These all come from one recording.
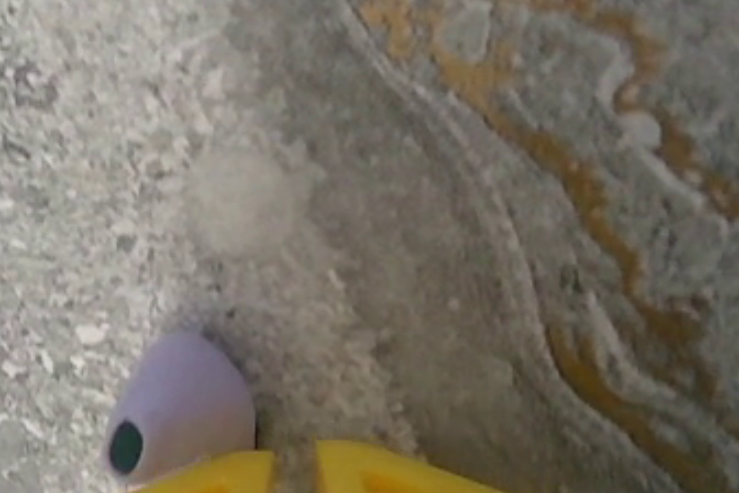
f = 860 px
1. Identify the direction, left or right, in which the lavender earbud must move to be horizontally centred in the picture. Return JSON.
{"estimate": "right"}
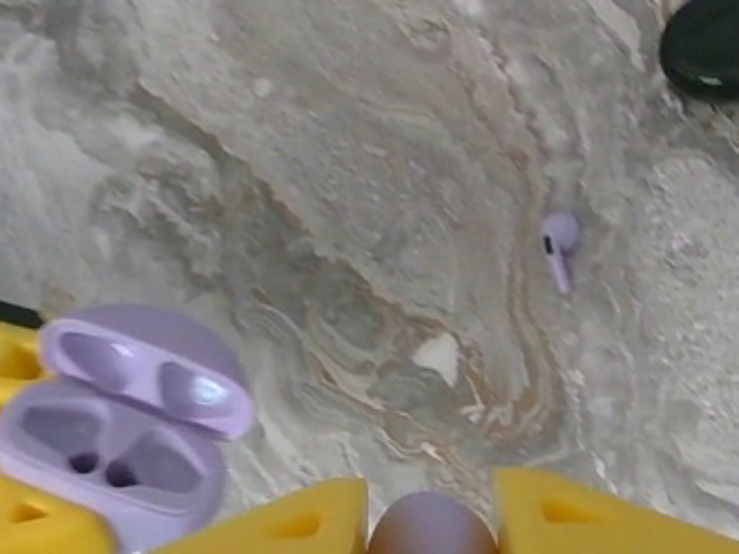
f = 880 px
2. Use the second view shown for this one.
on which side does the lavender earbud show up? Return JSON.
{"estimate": "right"}
